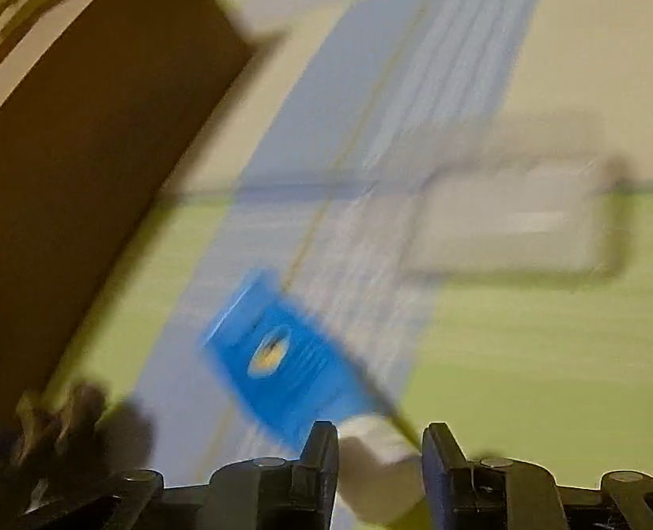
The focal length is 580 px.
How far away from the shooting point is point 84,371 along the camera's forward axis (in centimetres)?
31.2

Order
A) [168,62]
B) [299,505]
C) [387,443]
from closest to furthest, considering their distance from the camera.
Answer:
[299,505] < [387,443] < [168,62]

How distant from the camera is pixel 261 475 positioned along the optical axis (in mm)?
92

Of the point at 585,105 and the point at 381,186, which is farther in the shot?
the point at 381,186

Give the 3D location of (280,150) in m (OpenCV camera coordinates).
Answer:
(-0.026, -0.064, 0.326)

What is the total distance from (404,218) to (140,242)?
0.18 meters

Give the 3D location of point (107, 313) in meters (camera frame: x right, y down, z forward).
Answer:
(-0.128, 0.027, 0.329)

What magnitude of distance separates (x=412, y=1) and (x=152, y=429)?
11.47 inches

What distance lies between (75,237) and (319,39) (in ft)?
0.66

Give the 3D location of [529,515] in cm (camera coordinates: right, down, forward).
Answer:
(2.8, 3.5, 7.4)

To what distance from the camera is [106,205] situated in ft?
1.14

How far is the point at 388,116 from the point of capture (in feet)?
0.96

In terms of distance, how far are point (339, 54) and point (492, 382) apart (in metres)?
0.24

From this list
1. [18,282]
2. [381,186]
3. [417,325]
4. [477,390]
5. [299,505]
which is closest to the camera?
[299,505]

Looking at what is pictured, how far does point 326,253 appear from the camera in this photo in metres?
0.26

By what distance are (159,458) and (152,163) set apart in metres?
0.20

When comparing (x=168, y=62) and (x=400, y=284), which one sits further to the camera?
(x=168, y=62)

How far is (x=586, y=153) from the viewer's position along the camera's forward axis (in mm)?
216

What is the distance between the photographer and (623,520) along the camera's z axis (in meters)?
0.07

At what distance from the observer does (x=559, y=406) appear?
169 mm

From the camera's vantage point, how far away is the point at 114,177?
34.8cm

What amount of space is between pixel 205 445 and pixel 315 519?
0.511 ft

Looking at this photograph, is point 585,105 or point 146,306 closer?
point 585,105
